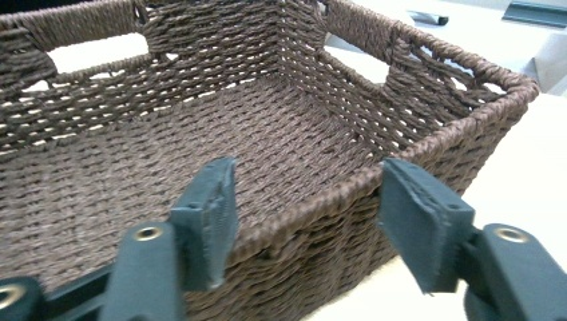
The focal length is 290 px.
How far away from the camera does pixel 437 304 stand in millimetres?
195

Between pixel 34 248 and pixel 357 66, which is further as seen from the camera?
pixel 357 66

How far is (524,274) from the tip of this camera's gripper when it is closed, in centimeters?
7.0

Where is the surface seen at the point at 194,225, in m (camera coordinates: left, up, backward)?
(0.021, -0.015, -0.069)

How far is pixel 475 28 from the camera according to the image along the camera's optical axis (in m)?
1.789

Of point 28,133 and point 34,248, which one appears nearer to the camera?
point 34,248

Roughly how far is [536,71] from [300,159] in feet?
5.981

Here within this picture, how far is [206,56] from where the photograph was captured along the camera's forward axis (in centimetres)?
31.6

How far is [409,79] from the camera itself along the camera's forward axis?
9.03 inches

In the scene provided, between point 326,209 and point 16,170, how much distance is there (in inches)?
11.68

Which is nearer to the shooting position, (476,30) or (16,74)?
(16,74)

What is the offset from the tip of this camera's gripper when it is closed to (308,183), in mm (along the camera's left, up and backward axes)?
(-12, -13, -132)

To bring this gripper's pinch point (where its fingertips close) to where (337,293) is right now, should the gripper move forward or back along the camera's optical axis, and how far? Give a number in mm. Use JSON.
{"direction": "forward", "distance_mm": 76}

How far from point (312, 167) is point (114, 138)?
0.193m

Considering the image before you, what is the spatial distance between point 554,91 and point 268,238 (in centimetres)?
174.5

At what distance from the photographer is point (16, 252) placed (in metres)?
0.206

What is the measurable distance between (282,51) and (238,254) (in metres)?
0.306

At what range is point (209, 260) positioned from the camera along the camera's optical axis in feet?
0.229

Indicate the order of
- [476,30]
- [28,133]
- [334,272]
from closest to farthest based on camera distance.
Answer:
[334,272]
[28,133]
[476,30]

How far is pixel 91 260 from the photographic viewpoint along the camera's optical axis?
201 millimetres

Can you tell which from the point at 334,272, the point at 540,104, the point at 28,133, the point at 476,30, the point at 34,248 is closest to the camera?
the point at 334,272

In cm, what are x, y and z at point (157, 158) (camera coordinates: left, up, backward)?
(11.5, 0.2, -26.5)

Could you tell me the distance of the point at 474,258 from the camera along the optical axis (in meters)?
0.065

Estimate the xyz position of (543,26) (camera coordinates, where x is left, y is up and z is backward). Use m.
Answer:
(-0.997, 0.514, -1.108)

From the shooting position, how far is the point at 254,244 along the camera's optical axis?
89 mm

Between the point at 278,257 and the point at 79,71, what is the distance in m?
0.271

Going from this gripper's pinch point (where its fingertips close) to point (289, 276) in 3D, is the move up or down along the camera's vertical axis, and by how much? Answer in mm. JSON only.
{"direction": "down", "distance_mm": 46}
